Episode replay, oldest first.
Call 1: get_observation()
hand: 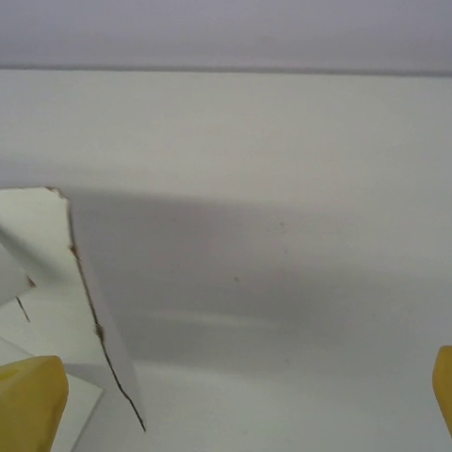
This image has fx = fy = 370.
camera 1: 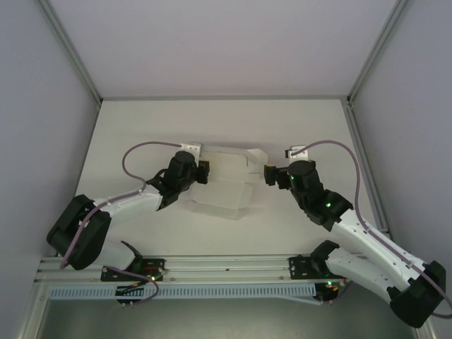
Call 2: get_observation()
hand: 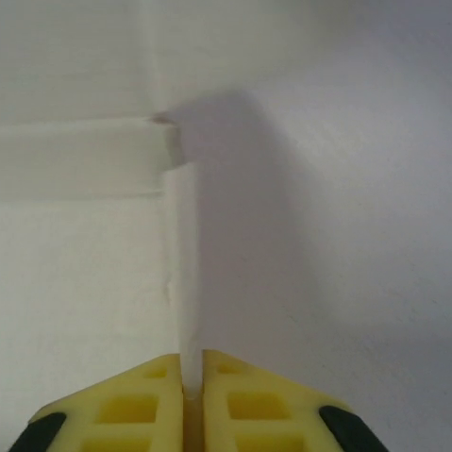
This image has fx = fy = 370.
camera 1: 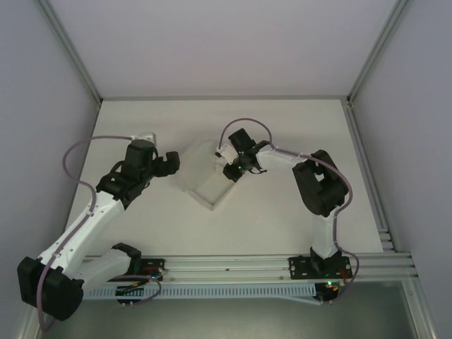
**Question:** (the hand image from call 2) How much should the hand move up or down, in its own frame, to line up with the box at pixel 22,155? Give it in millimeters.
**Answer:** Up: 41 mm.

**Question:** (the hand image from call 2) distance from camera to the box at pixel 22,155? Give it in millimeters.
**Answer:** About 119 mm.

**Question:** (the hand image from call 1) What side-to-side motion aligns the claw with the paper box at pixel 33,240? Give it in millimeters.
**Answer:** Left: 84 mm.

